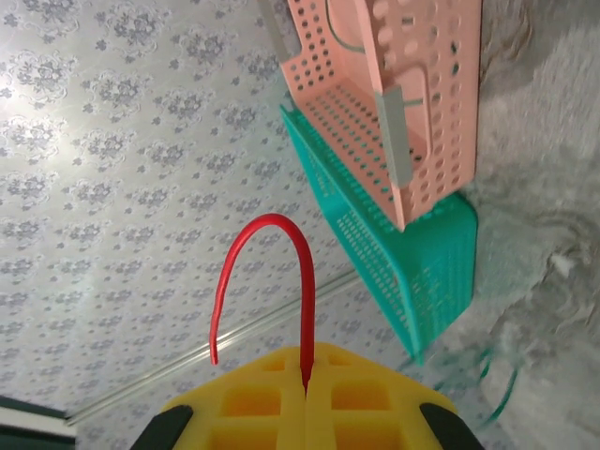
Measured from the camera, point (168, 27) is 458 mm away.
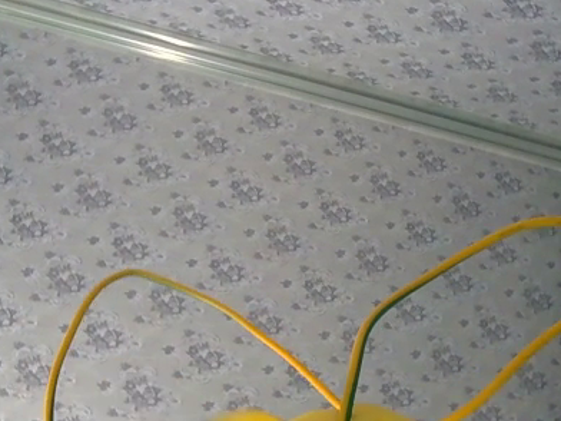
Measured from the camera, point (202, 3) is 742 mm away.
